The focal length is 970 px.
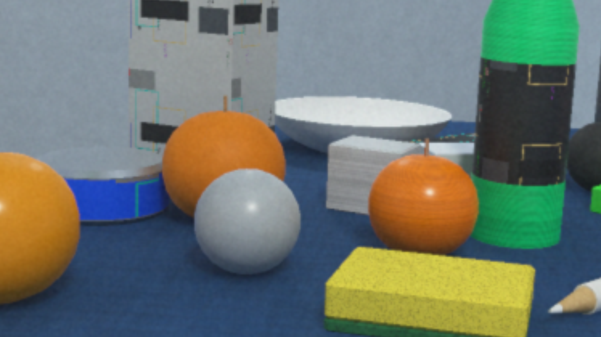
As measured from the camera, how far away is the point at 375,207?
554 millimetres

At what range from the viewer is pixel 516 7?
56.9cm

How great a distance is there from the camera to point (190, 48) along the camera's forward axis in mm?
735

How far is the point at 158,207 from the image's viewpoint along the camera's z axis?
24.95 inches

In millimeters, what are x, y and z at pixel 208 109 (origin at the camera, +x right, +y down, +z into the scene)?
(-68, -44, 737)

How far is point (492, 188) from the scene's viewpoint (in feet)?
1.947

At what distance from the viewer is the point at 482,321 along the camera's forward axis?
429 mm

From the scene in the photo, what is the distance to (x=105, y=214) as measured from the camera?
61.1 cm

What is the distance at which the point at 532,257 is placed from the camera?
57.4 cm

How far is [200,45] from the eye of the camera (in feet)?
2.397

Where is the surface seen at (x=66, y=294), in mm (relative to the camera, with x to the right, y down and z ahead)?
(-114, 62, 495)
